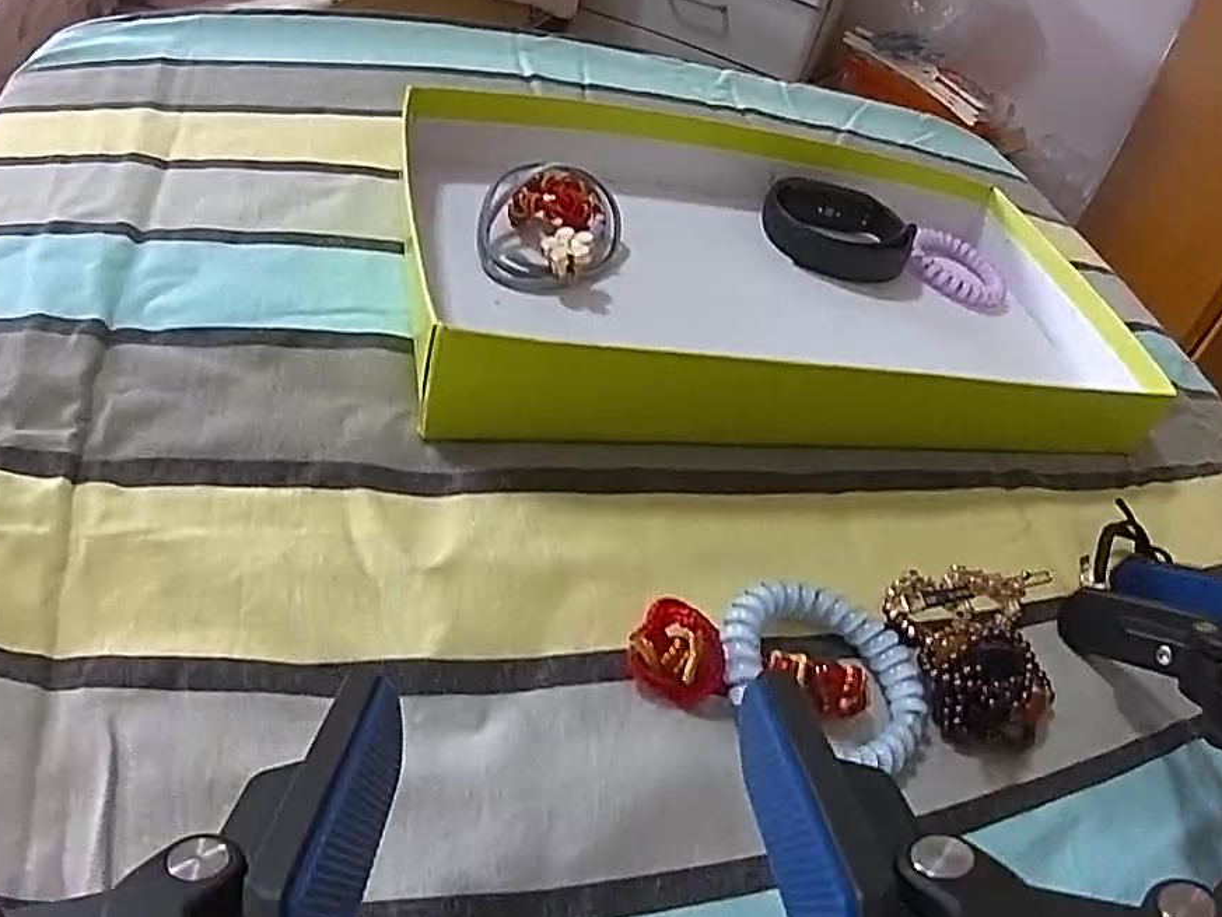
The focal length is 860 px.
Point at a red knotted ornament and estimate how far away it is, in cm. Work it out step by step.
Location: (675, 648)
Endpoints: (657, 698), (707, 615)
Apparent span = sqrt((707 - 657)^2 + (698 - 615)^2) = 97 px
Physical span ≈ 2.0 cm
Depth = focal length * physical span / apparent span = 860 * 2.0 / 97 = 17.7 cm
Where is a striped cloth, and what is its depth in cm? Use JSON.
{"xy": [56, 555], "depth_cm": 16.0}
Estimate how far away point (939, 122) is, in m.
0.497
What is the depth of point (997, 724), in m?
0.183
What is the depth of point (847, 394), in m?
0.228
